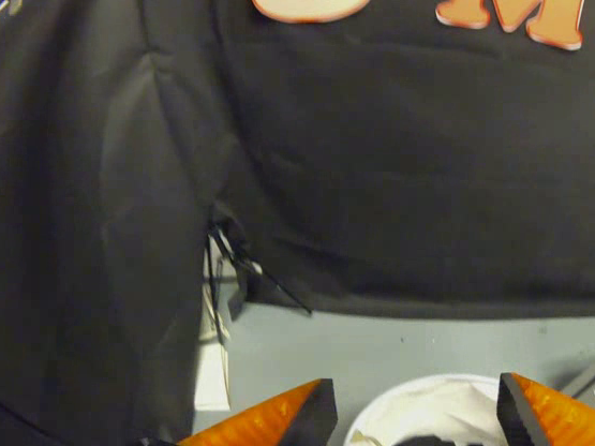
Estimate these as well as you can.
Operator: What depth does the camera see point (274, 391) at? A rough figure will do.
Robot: 40 inches
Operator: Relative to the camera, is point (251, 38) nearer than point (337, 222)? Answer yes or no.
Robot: yes
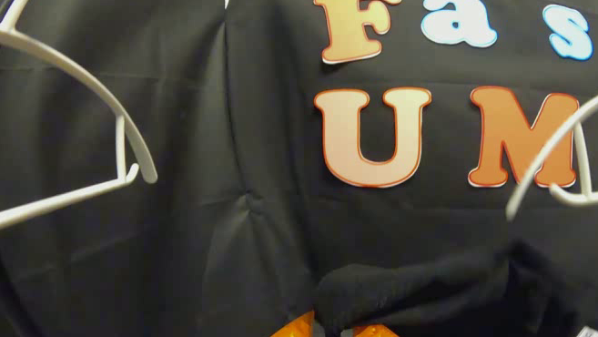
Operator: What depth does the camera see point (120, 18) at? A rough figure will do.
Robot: 21 inches
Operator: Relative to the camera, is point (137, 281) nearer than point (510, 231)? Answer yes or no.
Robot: yes
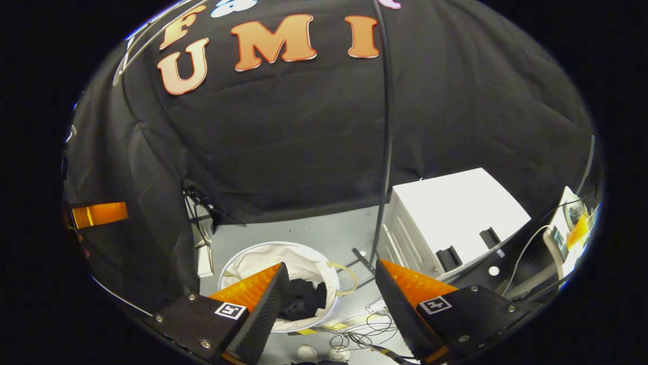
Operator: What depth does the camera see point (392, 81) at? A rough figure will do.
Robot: 13 inches
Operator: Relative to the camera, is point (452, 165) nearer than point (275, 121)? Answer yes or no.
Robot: no
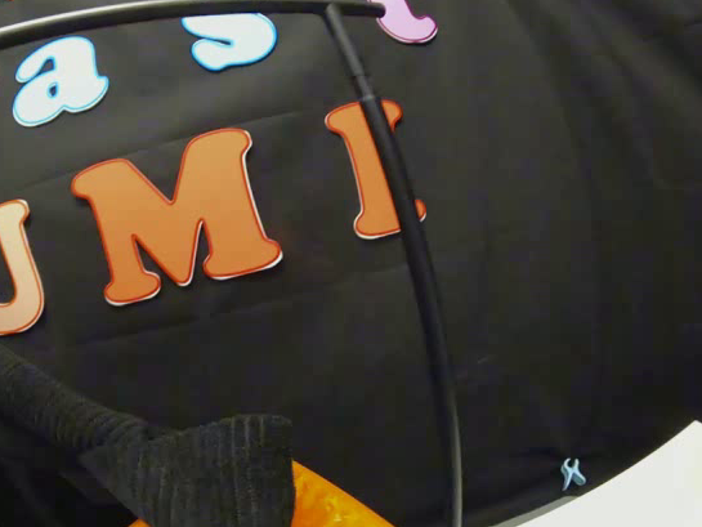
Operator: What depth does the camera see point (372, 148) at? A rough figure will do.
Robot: 34 inches
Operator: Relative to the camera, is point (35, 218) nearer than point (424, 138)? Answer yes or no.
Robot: yes
